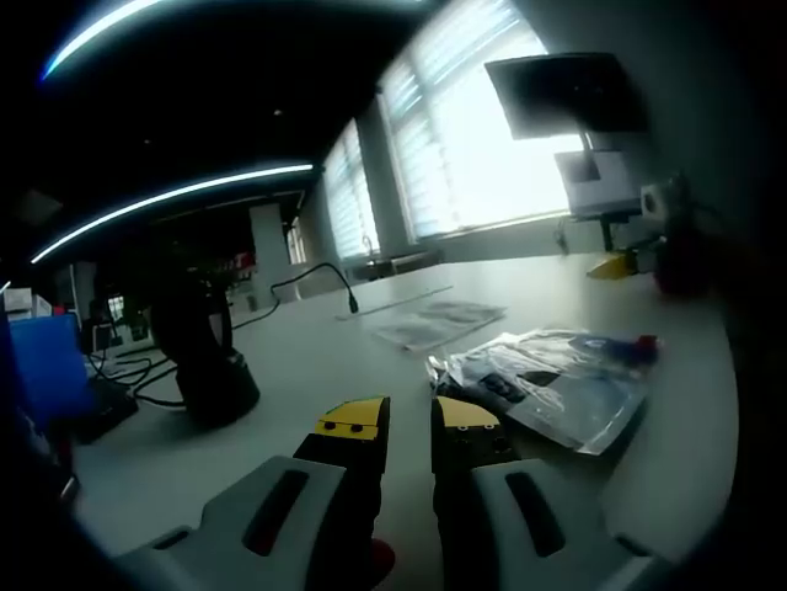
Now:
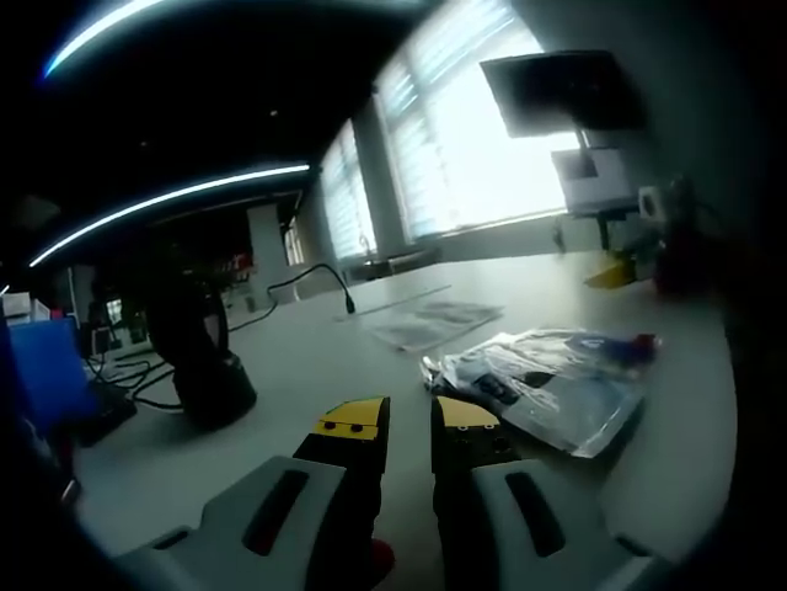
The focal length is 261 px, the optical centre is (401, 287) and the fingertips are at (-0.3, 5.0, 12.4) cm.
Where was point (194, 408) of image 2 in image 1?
[197, 405]
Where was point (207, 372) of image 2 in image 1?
[210, 369]
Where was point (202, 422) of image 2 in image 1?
[204, 420]
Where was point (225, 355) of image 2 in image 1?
[229, 352]
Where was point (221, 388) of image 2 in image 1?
[225, 385]
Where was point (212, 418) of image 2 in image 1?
[214, 415]
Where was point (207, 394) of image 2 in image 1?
[210, 392]
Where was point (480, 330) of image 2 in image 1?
[484, 330]
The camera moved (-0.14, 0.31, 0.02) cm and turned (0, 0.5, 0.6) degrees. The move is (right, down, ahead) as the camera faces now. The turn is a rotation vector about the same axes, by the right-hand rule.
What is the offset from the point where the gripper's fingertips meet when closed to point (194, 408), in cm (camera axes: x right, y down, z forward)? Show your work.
Same point in image 1: (197, 405)
Lens distortion: too large to triangulate
Depth by eye ~ 16.5 cm
Right of the camera ~ -19.2 cm
Down from the camera ~ 11.2 cm
From the fingertips = (right, down, depth) - fingertips = (-19.2, 11.2, 16.5) - (-0.3, 5.0, 12.4) = (-18.9, 6.2, 4.1) cm
If I closed now, would that point be between the fingertips? no
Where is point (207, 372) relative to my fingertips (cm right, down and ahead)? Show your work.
Same point in image 1: (210, 369)
Lens distortion: too large to triangulate
Depth by eye ~ 17.9 cm
Right of the camera ~ -17.6 cm
Down from the camera ~ 7.7 cm
From the fingertips = (right, down, depth) - fingertips = (-17.6, 7.7, 17.9) - (-0.3, 5.0, 12.4) = (-17.3, 2.7, 5.5) cm
If I closed now, would that point be between the fingertips? no
